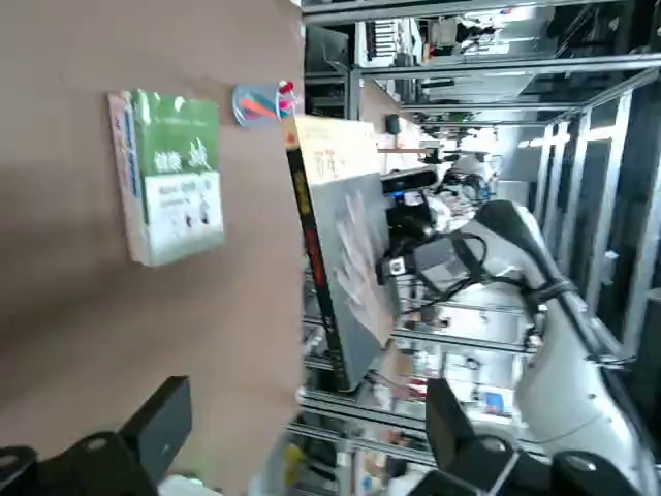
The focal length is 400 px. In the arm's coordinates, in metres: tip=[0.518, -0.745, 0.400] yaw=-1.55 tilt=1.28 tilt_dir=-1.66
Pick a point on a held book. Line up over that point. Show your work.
Held book: pixel (347, 279)
Spot straight below the gripper: left of the image
Offset right in the image ≈ 0.220 m
Offset up in the image ≈ -0.025 m
Image right, in the arm's axes = (cos(yaw), sin(yaw)) = (cos(-1.55), sin(-1.55)) = (0.021, -1.000)
Image up, in the arm's axes = (-sin(yaw), cos(yaw)) = (1.000, 0.021)
Move = offset right * image right + offset up * image up = 0.220 * (0.021, -1.000) + (-0.025) * (1.000, 0.021) = (-0.020, -0.221) m
New position = tip + move = (0.518, -0.745) + (-0.020, -0.221) = (0.498, -0.966) m
Length of the move = sqrt((-0.020)^2 + (-0.221)^2) = 0.222 m
Lined up already (within 0.02 m)? 0.222 >= 0.02, so no
